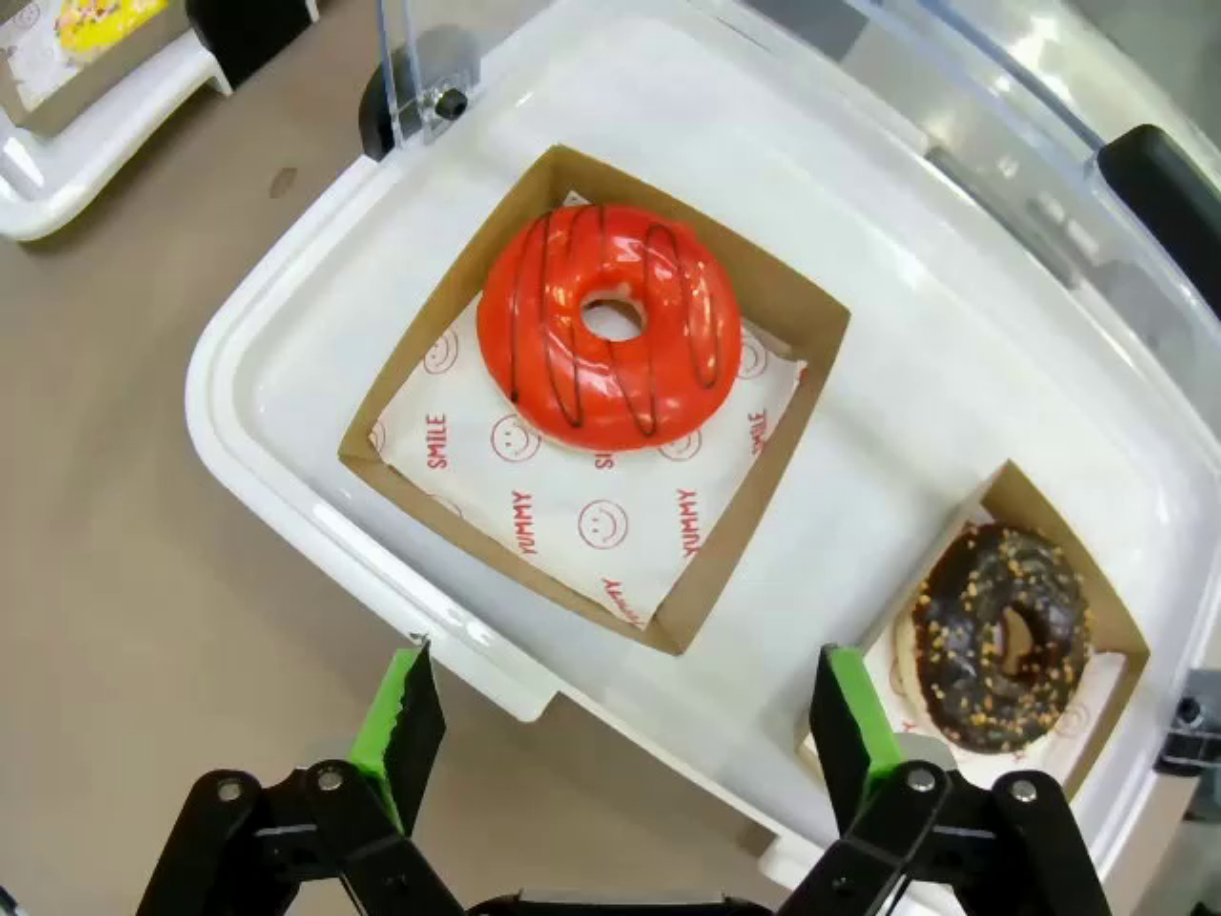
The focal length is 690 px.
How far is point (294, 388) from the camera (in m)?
0.23
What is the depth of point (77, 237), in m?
0.24
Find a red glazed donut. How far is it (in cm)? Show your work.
Position in the image: (596, 392)
Edge pixels: (477, 328), (739, 328)
Apparent size = 739 − 477 = 262 px
Physical size ≈ 9.0 cm
Depth = focal length × physical size / apparent size = 690 × 9.0 / 262 = 23.7 cm
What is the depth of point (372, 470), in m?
0.22
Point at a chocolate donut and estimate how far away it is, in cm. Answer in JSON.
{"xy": [994, 697], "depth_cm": 22.0}
